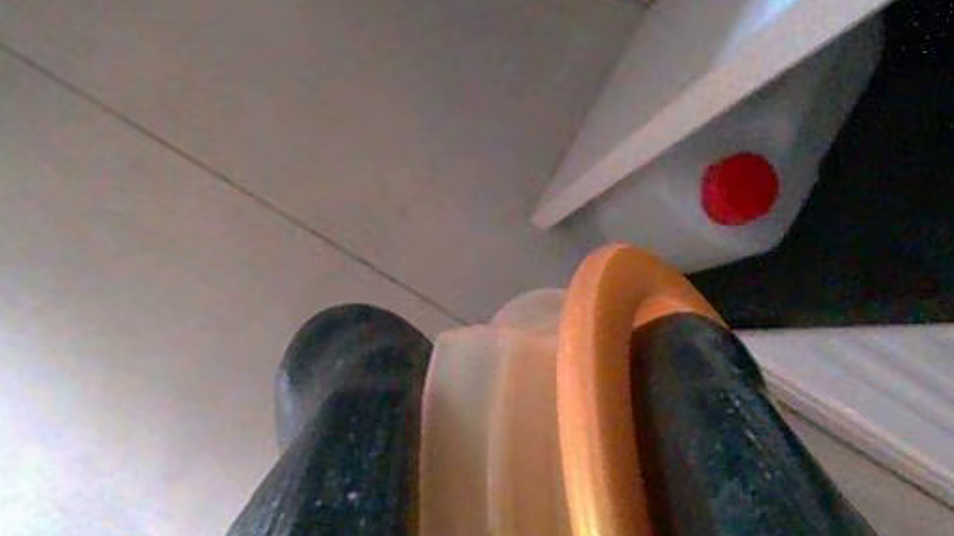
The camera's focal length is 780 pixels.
Ranking the red cap and the orange-lidded translucent container by distance from the camera, which comes out farther? Answer: Probably the red cap.
How wide is the red cap from the gripper's point of view? Answer: Somewhere near 4.6 cm.
How far is the orange-lidded translucent container located from the red cap? Answer: I'd say 42.9 cm.
